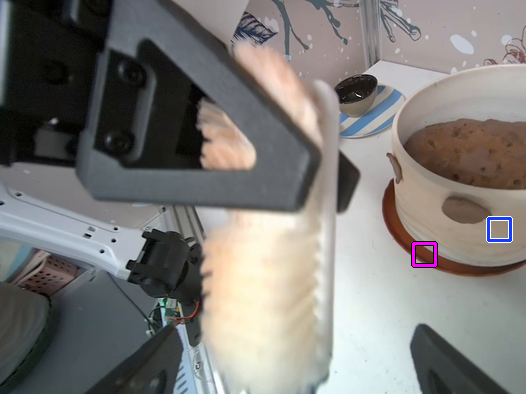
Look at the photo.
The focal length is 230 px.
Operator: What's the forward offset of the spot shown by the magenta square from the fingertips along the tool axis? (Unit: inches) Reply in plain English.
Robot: About 8.3 inches, forward only.
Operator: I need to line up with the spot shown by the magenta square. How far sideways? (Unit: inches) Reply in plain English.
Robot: It comes to 7.3 inches to the right.
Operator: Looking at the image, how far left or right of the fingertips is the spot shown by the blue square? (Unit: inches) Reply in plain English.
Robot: For the spot shown by the blue square: 8.0 inches to the right.
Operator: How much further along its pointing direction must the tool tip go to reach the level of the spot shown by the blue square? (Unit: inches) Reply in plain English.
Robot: Roughly 5.4 inches ahead of the tips.
